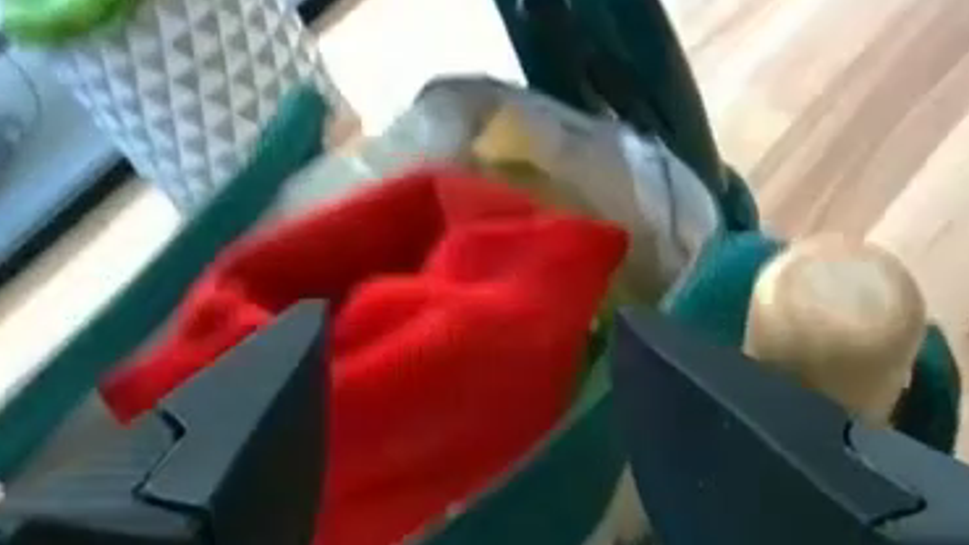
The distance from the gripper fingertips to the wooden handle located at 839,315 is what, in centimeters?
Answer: About 4.5 centimeters.
